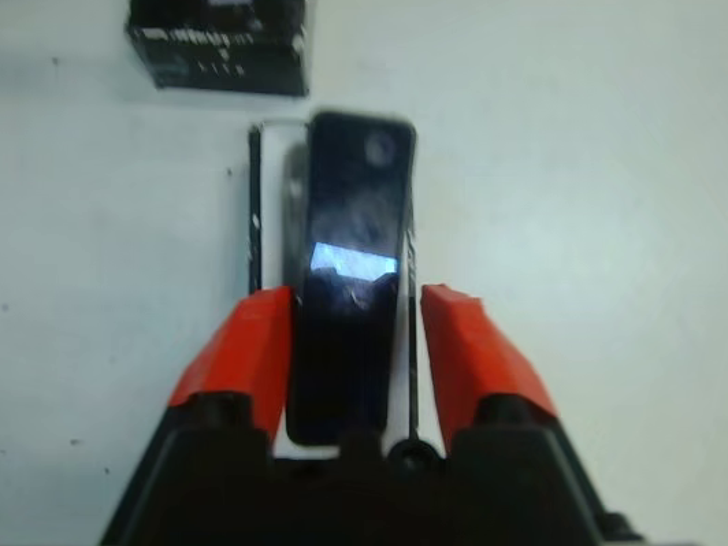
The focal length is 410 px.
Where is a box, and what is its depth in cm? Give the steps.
Location: (225, 34)
Opposite edges: (126, 26), (310, 38)
Apparent size = sqrt((310 - 126)^2 + (38 - 26)^2) = 184 px
Physical size: about 5.6 cm
Depth = focal length * physical size / apparent size = 410 * 5.6 / 184 = 12.5 cm
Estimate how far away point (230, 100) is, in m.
0.147
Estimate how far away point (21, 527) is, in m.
0.131
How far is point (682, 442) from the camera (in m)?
0.147
